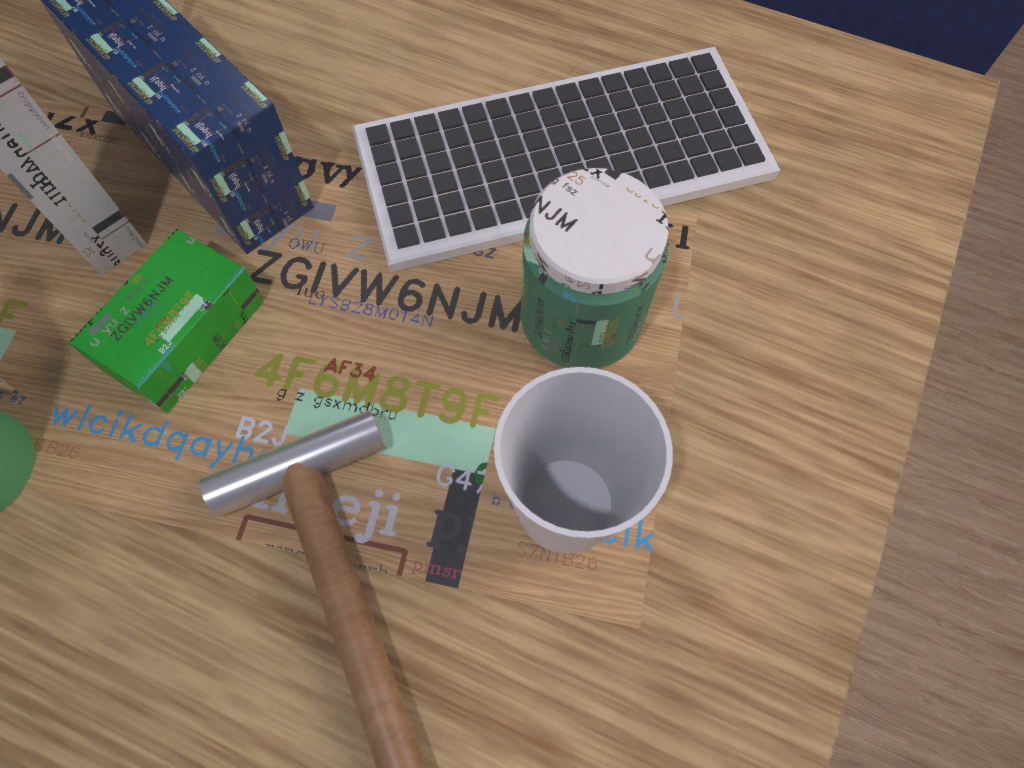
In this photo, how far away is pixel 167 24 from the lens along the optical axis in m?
0.49

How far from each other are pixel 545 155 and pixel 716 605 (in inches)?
13.32

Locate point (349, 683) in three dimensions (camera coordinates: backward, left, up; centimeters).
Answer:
(-41.5, 9.0, -16.6)

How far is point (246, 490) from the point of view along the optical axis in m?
0.45

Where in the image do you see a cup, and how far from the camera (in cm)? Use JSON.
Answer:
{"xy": [581, 457], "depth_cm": 47.4}

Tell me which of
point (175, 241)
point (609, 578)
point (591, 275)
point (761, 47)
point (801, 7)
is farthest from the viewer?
point (801, 7)

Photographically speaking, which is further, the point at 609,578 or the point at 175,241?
the point at 175,241

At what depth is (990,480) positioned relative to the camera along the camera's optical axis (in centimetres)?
146.2

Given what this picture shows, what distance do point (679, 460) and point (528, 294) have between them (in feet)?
0.48

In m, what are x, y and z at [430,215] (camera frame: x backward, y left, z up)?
(-0.540, 0.059, 0.121)

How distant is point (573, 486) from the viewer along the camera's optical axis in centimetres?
47.5

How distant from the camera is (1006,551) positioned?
4.619 feet

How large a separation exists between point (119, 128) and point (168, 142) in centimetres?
15.3

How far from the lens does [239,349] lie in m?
0.52

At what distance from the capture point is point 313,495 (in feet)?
1.48

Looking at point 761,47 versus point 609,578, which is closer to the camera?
point 609,578

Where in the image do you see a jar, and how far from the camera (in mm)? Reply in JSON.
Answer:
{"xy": [591, 266], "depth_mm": 410}

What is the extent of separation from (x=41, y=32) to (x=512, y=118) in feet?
1.35

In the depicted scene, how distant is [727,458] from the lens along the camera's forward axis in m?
0.49
